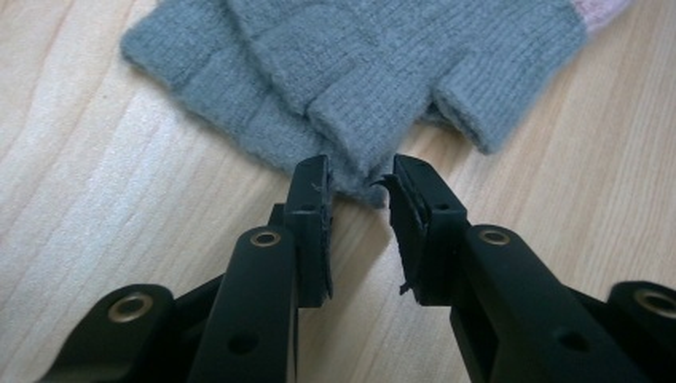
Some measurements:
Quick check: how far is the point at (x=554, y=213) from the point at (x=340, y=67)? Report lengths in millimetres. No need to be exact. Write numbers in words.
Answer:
ninety-five millimetres
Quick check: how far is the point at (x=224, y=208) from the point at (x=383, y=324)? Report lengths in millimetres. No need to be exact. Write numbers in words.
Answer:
sixty-one millimetres
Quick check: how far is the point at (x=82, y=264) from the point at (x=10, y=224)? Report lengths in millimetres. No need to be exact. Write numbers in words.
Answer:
twenty-one millimetres
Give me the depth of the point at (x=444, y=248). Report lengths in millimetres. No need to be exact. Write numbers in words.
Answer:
seventy-eight millimetres
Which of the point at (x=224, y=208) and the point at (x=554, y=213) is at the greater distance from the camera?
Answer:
the point at (x=554, y=213)
